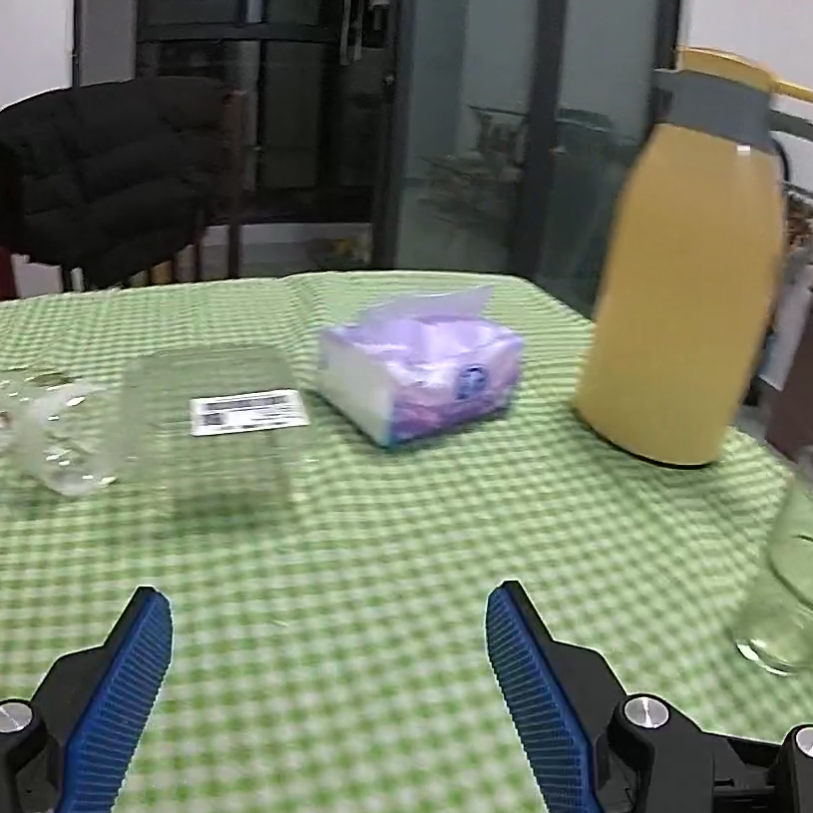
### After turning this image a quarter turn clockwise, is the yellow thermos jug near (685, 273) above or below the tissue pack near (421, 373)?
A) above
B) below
B

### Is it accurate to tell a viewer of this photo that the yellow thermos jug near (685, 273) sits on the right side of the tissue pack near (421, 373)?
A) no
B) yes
B

